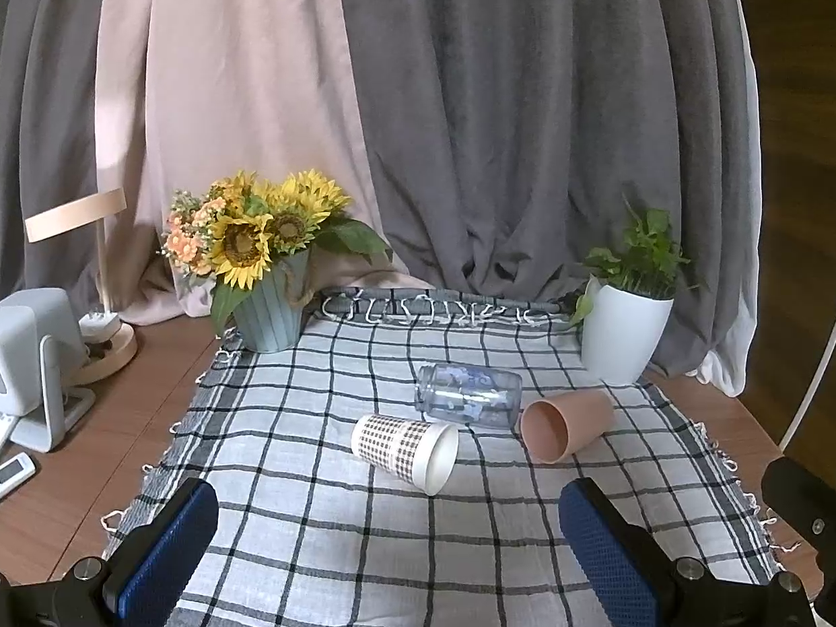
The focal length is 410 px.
which is deeper the checked cloth or the pink cup seen at [567, 422]
Answer: The pink cup is the more distant one.
How much is the width of the brown checked paper cup seen at [417, 452]? Measure in inches.
Answer: Around 2.2 inches across.
What is the maximum extent of the brown checked paper cup seen at [417, 452]? Measure in inches.
Answer: 4.2 inches or so.
